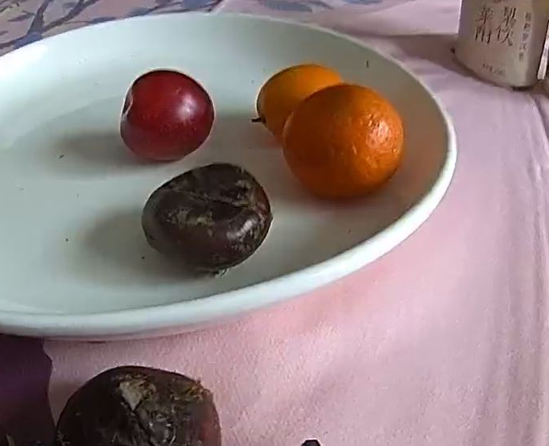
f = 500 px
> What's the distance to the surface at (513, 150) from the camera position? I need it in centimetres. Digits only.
25.0
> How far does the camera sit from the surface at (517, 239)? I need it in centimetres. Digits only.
19.4
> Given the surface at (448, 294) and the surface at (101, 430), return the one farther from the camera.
surface at (448, 294)
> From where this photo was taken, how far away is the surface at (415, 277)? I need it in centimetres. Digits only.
17.5
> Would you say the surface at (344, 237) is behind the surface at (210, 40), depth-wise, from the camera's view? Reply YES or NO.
NO
